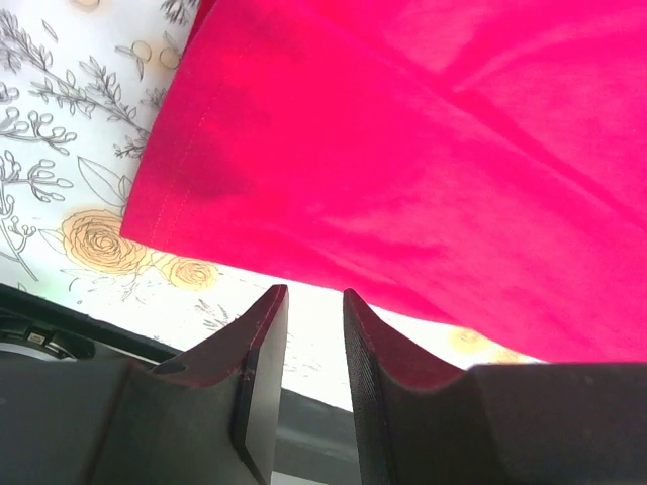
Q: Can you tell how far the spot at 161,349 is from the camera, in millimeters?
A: 238 mm
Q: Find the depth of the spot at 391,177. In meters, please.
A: 0.169 m
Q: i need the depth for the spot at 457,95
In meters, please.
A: 0.149 m
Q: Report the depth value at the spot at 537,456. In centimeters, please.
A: 2.9 cm
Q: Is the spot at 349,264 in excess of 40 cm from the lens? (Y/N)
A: N
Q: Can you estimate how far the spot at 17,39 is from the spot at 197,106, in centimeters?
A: 5.8 cm
